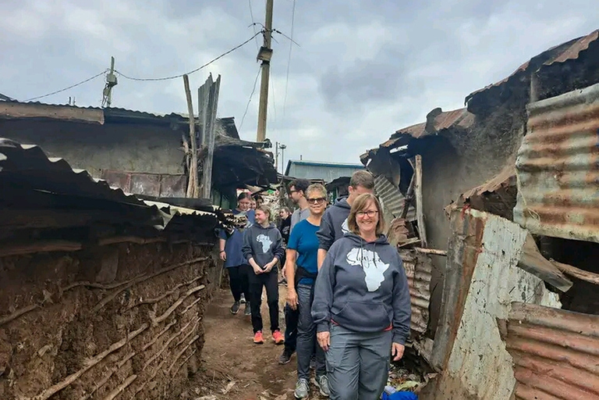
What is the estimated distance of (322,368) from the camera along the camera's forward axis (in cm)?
441

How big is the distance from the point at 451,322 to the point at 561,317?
4.34 feet

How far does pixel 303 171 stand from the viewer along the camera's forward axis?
31734 mm

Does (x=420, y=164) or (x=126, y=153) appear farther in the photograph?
(x=126, y=153)

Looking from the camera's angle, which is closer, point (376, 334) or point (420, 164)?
point (376, 334)

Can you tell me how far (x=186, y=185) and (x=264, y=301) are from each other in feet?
11.1

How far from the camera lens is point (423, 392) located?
11.9ft

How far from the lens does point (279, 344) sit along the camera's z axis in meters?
5.94

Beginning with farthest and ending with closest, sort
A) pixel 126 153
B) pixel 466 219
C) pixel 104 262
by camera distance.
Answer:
pixel 126 153, pixel 466 219, pixel 104 262

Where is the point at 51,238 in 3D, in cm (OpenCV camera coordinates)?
(-126, 20, 214)

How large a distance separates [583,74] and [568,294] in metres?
1.45

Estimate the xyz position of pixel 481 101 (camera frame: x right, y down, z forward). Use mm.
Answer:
(1824, -988, 4223)

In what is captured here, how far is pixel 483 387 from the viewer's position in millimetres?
2932

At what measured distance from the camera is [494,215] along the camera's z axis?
3.04 m

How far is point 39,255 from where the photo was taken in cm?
211

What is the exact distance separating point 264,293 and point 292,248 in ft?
23.6

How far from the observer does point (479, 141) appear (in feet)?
15.3

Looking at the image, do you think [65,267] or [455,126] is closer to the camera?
[65,267]

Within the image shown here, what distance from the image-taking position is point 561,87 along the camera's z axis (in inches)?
118

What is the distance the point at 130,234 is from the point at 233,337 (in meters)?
3.97

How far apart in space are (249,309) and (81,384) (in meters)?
5.35

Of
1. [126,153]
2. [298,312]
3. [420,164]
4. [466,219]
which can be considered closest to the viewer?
[466,219]

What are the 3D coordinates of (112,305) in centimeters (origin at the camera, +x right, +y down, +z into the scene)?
(-132, 75, 298)
